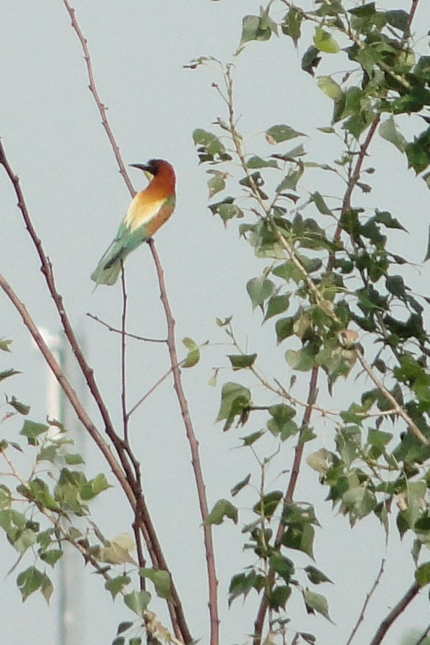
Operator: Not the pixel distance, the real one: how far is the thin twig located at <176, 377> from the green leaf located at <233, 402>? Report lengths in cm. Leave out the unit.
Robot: 24.9
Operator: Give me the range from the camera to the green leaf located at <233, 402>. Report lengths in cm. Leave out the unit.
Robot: 236.0
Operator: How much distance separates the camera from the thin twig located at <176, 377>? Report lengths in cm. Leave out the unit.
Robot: 258.8
